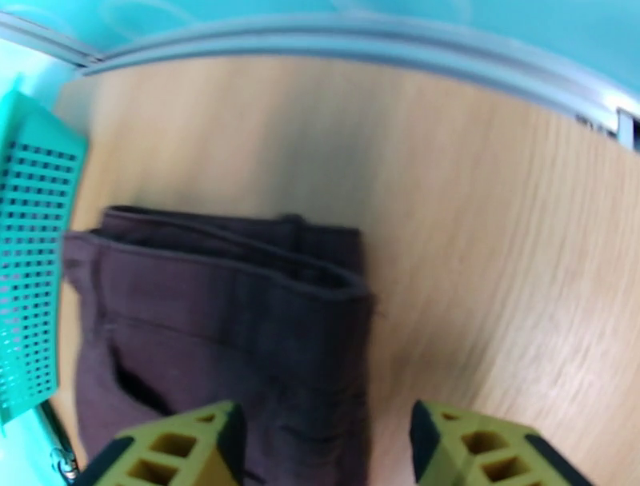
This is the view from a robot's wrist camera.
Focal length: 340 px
The TCP must translate sideways to align with the waistband located at (231, 272), by 0.03 m left.
The z-distance from the camera to the waistband located at (231, 272) is 0.11 m.
To be aimed dead at the waistband located at (231, 272), I should move in my camera view up.
